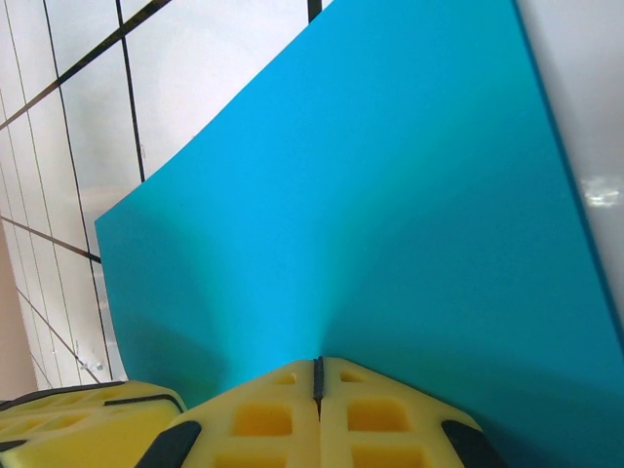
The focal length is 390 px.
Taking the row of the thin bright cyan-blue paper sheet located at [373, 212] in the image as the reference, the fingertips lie below it.
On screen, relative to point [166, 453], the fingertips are higher.
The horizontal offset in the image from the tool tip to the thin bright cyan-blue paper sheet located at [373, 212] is 10 mm to the right.
